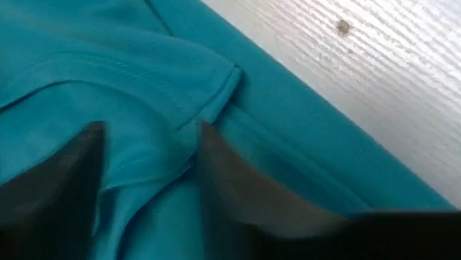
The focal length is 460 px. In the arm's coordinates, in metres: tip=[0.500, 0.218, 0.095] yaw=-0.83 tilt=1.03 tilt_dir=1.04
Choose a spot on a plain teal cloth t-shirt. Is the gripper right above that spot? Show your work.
Plain teal cloth t-shirt: pixel (60, 34)
Spot straight below the gripper: (229, 127)
Error right in the image ≈ -0.075 m
Error up in the image ≈ 0.044 m
Image right, in the arm's axes = (cos(yaw), sin(yaw)) = (cos(-0.83), sin(-0.83)) = (0.675, -0.738)
Image up, in the arm's axes = (-sin(yaw), cos(yaw)) = (0.738, 0.675)
Move = error right × image right + error up × image up = -0.075 × (0.675, -0.738) + 0.044 × (0.738, 0.675) = (-0.018, 0.085) m
Goal = tip + move = (0.500, 0.218) + (-0.018, 0.085) = (0.482, 0.303) m
Distance to move = √((-0.018)² + 0.085²) = 0.087 m
Lined up (within 0.02 m)? 0.087 ≥ 0.02, so no
